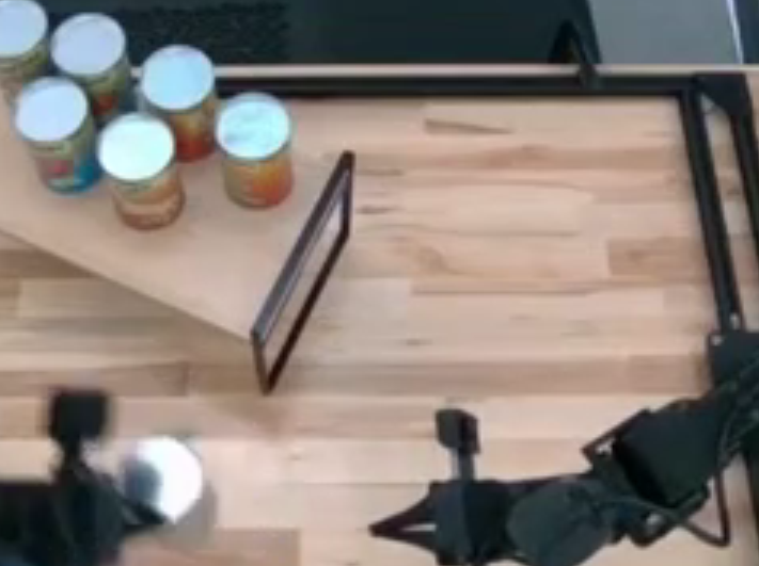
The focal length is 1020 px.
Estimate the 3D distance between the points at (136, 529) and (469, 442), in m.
0.276
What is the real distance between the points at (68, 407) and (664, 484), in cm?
43.7
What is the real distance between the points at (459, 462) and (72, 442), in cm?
32.6
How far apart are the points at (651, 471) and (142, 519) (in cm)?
38.3
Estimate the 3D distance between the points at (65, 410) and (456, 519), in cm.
29.8
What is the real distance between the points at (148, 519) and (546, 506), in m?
0.292
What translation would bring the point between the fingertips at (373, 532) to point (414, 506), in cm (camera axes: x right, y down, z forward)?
3.3, -2.8, -2.4
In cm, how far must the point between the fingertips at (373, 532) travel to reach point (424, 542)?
5.5
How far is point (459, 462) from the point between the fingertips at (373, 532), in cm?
9.8
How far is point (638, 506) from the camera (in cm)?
74.2
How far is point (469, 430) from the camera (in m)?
0.845
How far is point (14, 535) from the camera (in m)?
0.671
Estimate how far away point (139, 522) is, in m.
0.765
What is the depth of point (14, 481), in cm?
69.4
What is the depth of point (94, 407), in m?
0.714
